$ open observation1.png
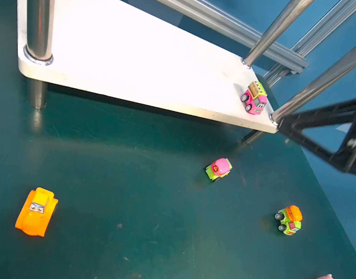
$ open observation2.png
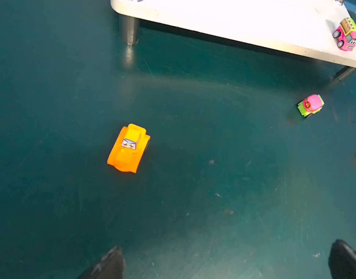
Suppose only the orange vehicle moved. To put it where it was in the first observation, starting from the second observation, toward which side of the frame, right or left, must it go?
left
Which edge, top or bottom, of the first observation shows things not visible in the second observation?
top
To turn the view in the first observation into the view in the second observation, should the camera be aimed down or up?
down
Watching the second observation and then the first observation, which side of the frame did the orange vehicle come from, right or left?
right
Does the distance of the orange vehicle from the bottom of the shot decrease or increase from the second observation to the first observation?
decrease
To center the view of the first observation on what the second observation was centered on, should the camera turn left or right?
left
